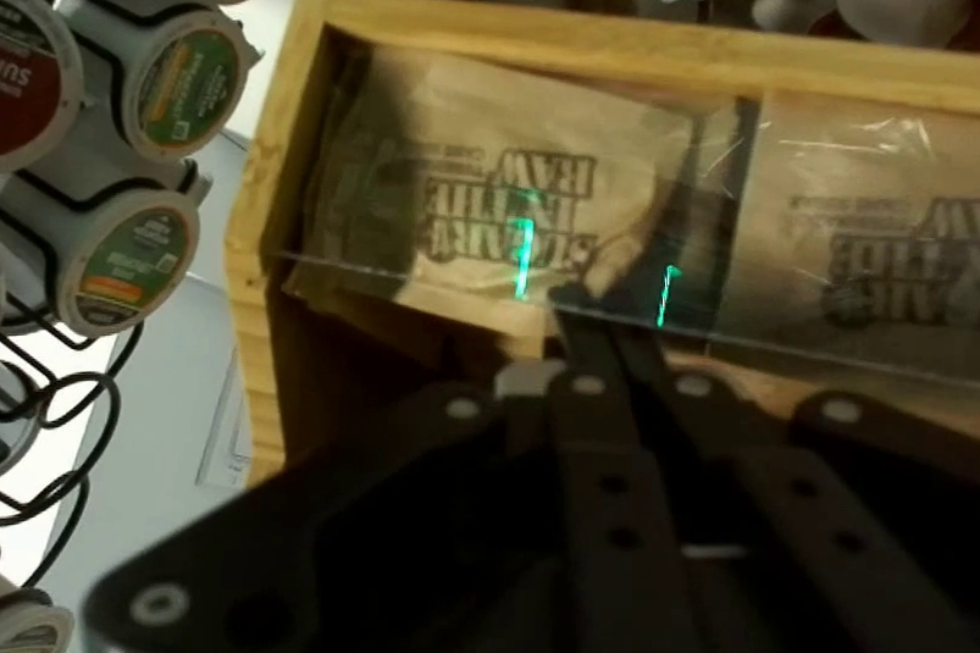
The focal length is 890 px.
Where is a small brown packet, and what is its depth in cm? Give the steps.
Position in the image: (940, 231)
Endpoints: (920, 379), (962, 117)
Size in the image = √((962 − 920)² + (379 − 117)²) = 265 px
Physical size ≈ 4.3 cm
Distance from the camera = focal length × physical size ÷ size in the image = 890 × 4.3 ÷ 265 = 14.4 cm
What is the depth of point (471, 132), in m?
0.17
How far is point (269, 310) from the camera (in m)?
0.16
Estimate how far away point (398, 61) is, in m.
0.17
